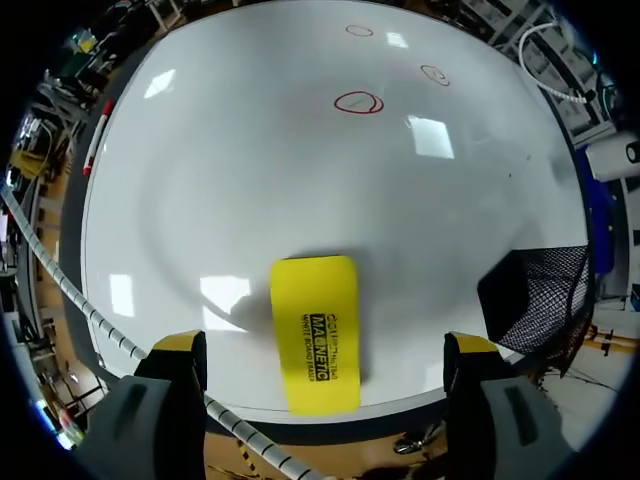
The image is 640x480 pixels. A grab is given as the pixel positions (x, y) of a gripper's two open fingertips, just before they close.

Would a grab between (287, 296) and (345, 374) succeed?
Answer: No

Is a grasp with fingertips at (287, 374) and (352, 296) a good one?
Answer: No

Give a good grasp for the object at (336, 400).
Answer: [[266, 341], [370, 333]]

